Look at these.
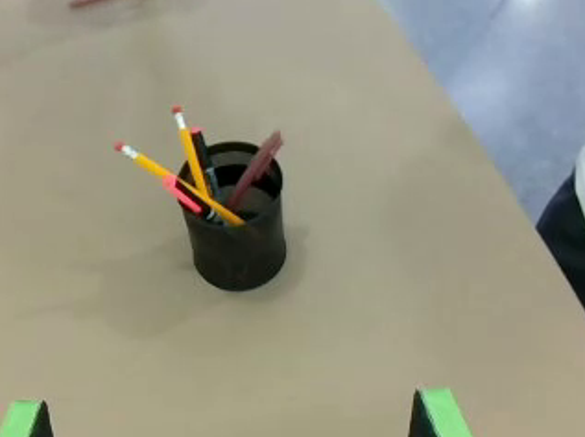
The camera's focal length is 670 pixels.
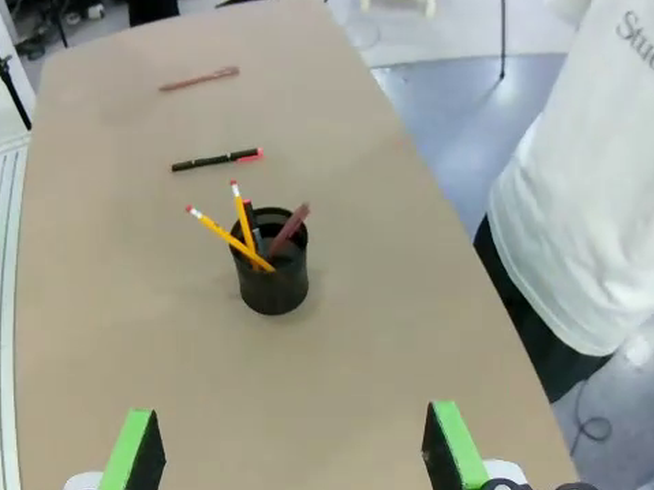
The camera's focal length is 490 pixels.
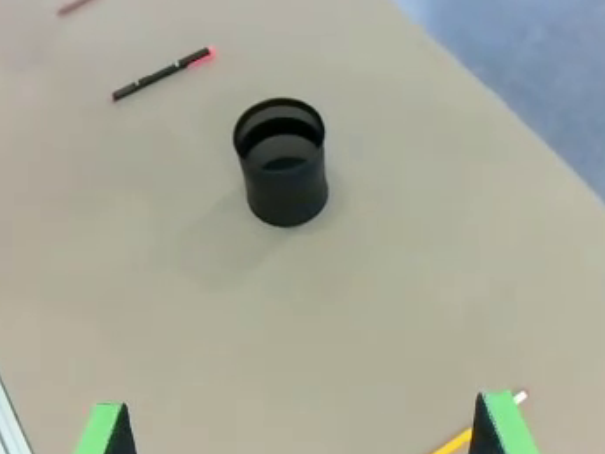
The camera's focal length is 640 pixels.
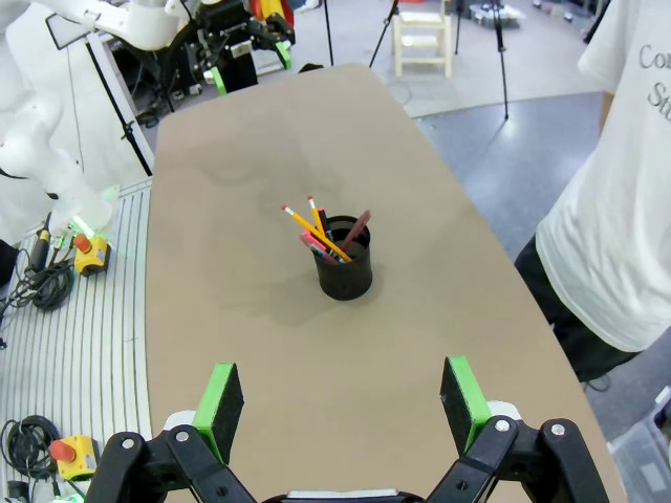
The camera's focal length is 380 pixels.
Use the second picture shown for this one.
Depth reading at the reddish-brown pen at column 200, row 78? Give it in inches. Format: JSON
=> {"value_in": 32.2}
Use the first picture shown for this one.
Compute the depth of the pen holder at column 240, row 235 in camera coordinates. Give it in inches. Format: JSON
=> {"value_in": 19.9}
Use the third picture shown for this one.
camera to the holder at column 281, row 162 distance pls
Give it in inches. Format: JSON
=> {"value_in": 23.3}
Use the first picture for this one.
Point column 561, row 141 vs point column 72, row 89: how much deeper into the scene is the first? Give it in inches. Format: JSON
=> {"value_in": 46.3}
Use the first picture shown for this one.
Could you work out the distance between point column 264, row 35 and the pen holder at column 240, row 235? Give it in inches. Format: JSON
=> {"value_in": 13.1}
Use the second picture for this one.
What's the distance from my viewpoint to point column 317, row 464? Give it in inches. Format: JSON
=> {"value_in": 18.6}
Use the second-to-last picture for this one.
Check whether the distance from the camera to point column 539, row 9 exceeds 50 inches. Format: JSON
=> {"value": true}
